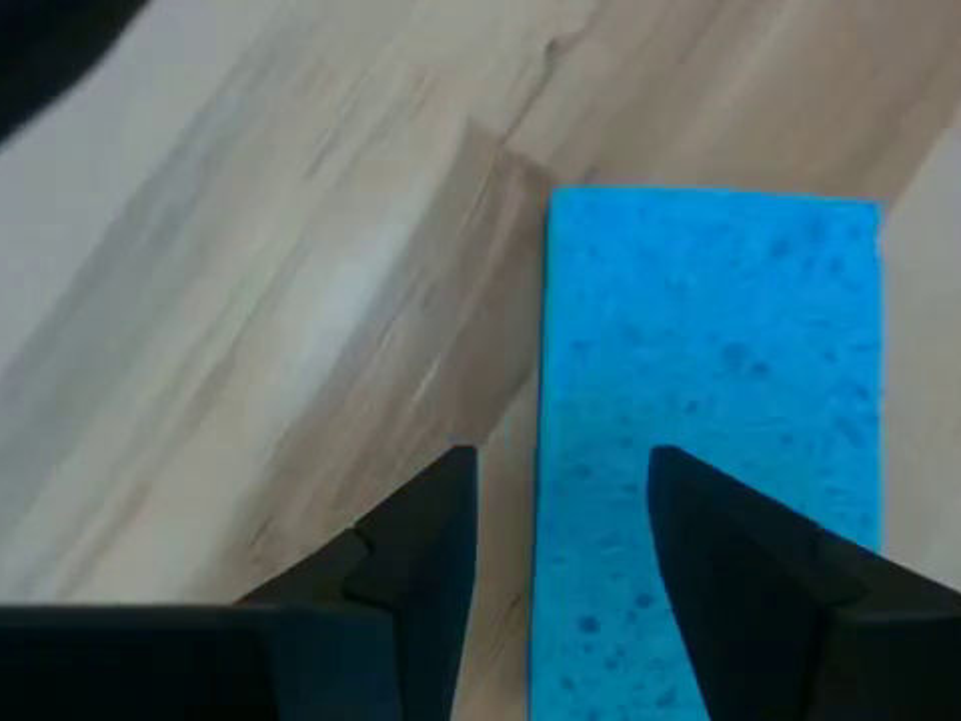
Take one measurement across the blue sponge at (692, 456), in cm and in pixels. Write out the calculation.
Physical size ≈ 6.2 cm
Endpoints: (536, 451), (879, 462)
Size in pixels = √((879 - 536)² + (462 - 451)²) = 343 px
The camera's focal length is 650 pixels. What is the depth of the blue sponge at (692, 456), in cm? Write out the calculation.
Depth = focal length × physical size / size in pixels = 650 × 6.2 / 343 = 11.7 cm
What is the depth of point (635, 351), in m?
0.117
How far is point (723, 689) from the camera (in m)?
0.079
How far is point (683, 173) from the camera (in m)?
0.139
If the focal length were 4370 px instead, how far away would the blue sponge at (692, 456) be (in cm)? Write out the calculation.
Depth = focal length × physical size / size in pixels = 4370 × 6.2 / 343 = 79.0 cm
